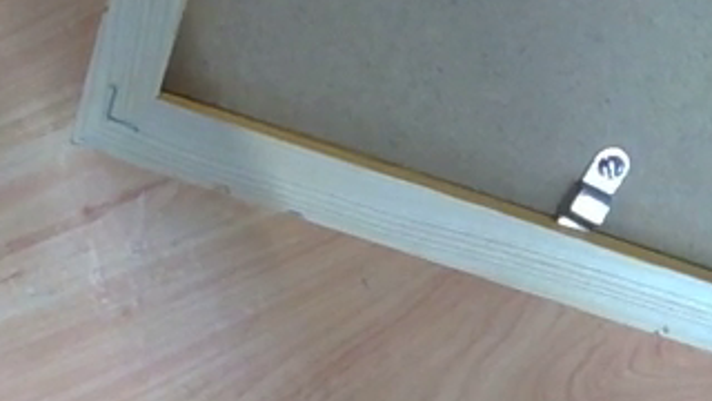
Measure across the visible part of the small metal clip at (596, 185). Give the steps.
True size ≈ 1.9 cm
Opposite edges: (575, 228), (615, 148)
Size in the image = √((615 − 575)² + (228 − 148)²) = 89 px
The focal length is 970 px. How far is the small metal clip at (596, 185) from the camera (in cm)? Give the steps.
Depth = focal length × true size ÷ size in the image = 970 × 1.9 ÷ 89 = 20.7 cm
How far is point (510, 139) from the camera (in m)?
0.205
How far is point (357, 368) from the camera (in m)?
0.232
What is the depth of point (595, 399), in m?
0.236
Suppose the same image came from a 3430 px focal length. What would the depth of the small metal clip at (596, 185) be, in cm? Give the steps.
Depth = focal length × true size ÷ size in the image = 3430 × 1.9 ÷ 89 = 73.2 cm
